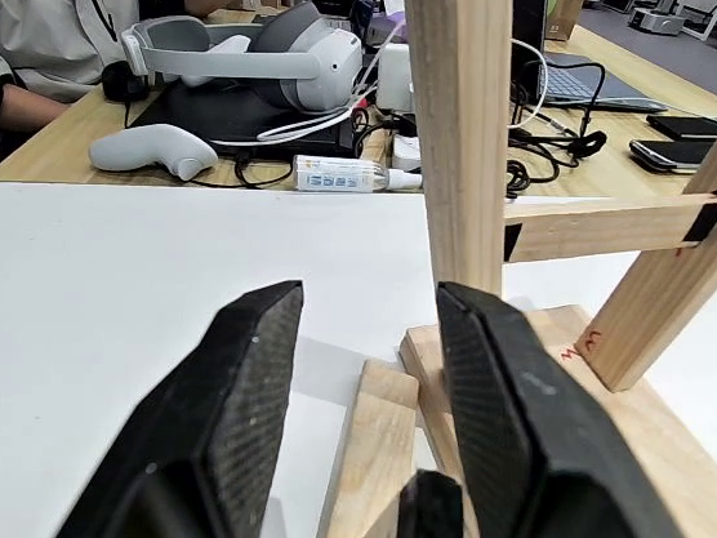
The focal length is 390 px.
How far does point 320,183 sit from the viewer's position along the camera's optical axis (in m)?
0.410

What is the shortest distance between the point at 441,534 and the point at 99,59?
107.1 cm

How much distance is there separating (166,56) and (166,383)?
0.517 m

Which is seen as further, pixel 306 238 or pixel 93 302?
pixel 306 238

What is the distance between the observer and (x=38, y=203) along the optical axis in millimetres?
375

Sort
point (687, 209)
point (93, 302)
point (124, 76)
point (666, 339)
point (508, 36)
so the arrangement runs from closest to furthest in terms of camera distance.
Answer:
point (508, 36)
point (687, 209)
point (666, 339)
point (93, 302)
point (124, 76)

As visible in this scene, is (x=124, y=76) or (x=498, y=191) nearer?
(x=498, y=191)

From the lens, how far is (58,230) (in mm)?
348

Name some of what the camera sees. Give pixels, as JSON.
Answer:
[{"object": "short crossbar stub", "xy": [426, 530]}]

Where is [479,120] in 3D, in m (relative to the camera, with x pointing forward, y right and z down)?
(0.114, 0.035, -0.043)

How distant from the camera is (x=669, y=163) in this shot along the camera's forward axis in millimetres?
522

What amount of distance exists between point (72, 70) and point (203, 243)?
0.753 meters

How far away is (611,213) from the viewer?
0.167m

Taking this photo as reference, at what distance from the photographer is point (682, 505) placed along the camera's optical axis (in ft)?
0.607

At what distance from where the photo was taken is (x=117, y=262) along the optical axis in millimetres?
323

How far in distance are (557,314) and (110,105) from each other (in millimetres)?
623

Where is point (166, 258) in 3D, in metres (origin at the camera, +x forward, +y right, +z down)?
(0.331, -0.159, -0.008)

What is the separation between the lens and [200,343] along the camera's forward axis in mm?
71
